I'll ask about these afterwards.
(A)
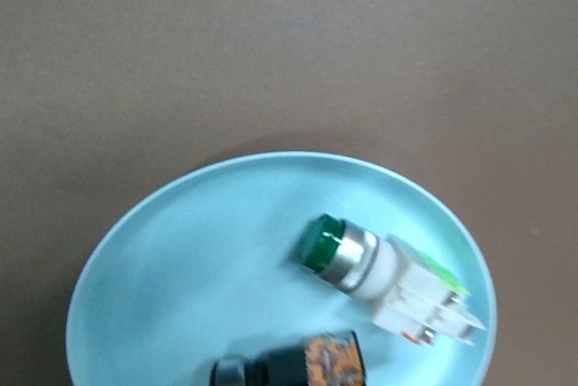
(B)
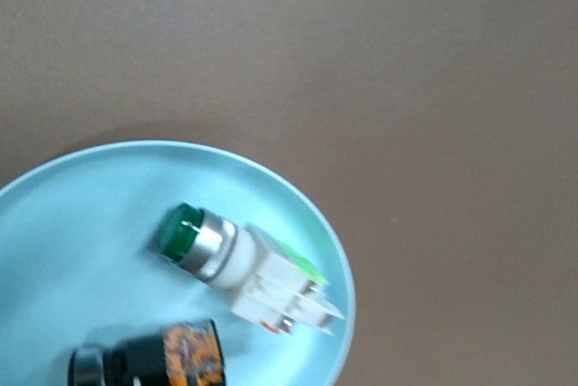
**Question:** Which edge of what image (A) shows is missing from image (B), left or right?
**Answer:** left

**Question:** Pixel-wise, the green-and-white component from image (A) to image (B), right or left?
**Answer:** left

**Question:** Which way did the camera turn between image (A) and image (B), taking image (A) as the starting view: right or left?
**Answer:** right

